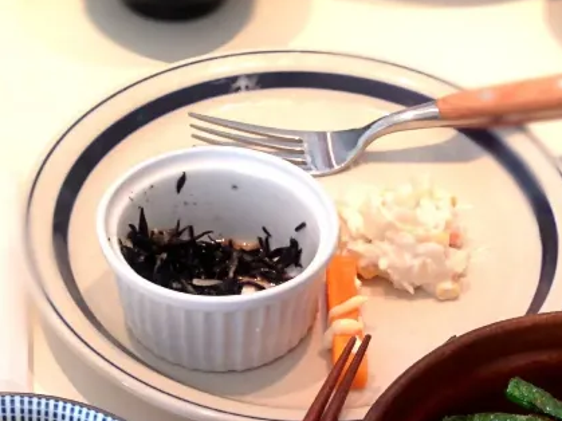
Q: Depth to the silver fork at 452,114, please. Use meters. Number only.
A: 0.635
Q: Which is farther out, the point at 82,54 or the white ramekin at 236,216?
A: point at 82,54
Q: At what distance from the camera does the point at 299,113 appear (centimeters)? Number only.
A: 65.5
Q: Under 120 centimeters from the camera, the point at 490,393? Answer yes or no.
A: yes
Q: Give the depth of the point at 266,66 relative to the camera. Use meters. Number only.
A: 0.657
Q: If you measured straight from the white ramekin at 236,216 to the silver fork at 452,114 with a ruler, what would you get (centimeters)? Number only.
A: 11.0
